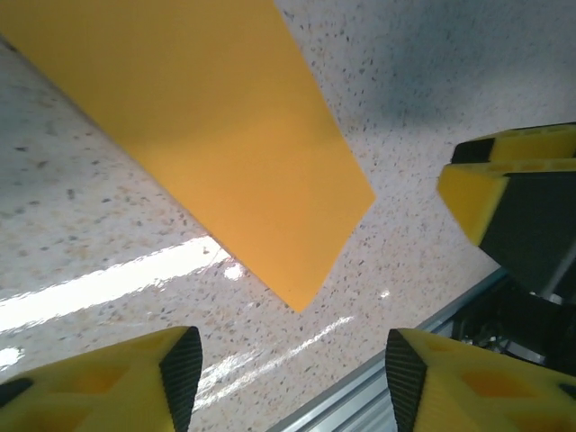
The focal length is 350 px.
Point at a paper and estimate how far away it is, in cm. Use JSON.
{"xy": [202, 87], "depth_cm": 15.5}
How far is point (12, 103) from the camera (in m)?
0.118
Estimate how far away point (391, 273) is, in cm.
28.5
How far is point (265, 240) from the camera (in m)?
0.198
